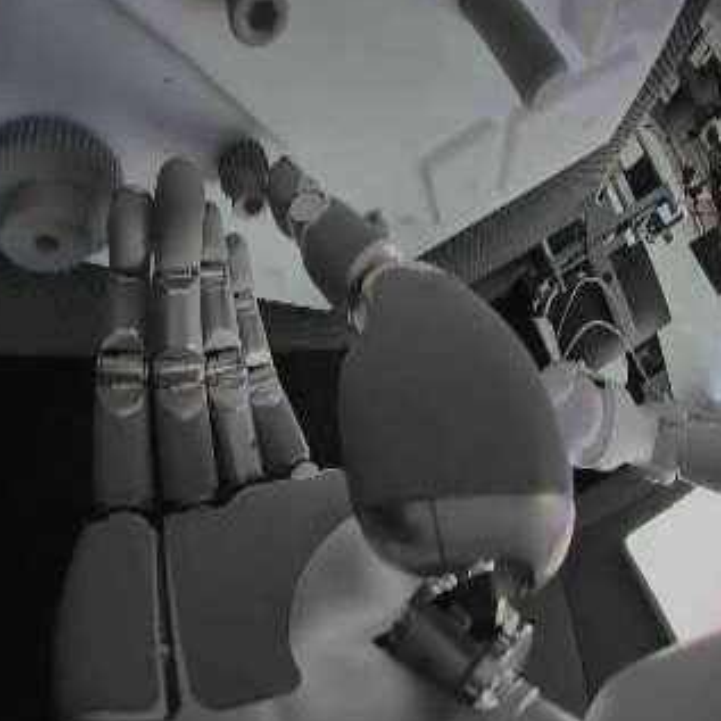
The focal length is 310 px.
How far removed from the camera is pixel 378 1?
0.061 m

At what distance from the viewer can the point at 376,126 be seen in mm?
119

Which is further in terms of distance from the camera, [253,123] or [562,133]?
[562,133]

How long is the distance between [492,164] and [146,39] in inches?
8.63

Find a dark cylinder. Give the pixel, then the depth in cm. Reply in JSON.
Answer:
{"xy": [515, 30], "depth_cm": 5.7}

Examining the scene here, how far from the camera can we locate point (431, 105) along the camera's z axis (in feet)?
0.391

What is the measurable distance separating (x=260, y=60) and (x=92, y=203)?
0.242 ft

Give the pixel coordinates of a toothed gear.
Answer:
(42, 187)

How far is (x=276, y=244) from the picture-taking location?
18.8cm

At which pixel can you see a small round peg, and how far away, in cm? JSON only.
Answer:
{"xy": [255, 1], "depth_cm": 4.1}

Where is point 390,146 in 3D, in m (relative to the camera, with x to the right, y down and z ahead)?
(0.017, -0.086, 0.140)

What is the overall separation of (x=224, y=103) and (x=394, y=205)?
0.143 meters

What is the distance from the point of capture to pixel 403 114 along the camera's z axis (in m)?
0.119

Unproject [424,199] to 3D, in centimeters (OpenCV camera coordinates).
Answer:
(5.0, -9.5, 21.4)

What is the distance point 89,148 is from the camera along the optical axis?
0.209 ft

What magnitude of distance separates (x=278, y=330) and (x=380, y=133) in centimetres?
29.7

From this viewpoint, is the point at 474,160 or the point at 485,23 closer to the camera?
the point at 485,23

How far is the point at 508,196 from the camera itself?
279mm

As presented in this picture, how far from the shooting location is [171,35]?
0.046 m

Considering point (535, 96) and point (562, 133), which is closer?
point (535, 96)
